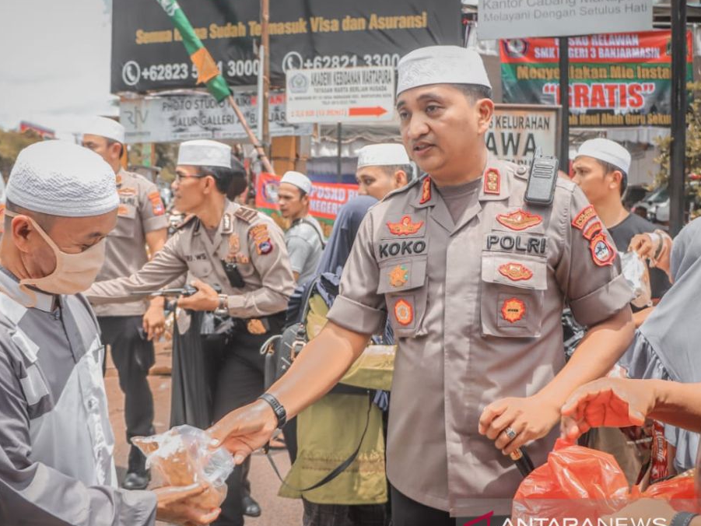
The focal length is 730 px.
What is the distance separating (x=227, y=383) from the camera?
4320mm

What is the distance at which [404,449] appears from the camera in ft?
8.07

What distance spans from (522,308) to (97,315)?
3.84m

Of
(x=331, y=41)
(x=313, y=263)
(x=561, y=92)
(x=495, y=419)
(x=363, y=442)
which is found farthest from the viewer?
(x=331, y=41)

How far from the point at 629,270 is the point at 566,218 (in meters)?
2.02

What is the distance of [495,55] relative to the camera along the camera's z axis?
669 inches

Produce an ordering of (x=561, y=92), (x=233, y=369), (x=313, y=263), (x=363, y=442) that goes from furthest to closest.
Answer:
(x=561, y=92) → (x=313, y=263) → (x=233, y=369) → (x=363, y=442)

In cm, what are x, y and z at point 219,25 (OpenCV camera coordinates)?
(-265, -482, 1458)

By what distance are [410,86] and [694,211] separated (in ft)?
25.2

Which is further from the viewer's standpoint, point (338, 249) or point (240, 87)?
point (240, 87)

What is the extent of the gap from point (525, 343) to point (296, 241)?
3807mm

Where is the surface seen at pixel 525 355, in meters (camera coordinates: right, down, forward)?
(0.55, 0.29, 2.34)

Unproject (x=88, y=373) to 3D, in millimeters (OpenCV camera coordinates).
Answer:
(-733, 310, 2013)

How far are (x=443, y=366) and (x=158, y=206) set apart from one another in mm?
3737

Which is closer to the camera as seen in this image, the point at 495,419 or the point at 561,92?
the point at 495,419

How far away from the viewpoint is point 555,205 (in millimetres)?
2382

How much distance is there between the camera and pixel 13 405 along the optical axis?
171 cm

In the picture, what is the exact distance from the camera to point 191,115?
14923mm

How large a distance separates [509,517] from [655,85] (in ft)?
56.2

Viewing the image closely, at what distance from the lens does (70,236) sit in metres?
1.88

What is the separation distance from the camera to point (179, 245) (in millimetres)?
4583

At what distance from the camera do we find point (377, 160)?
17.4ft

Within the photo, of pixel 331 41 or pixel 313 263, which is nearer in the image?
pixel 313 263
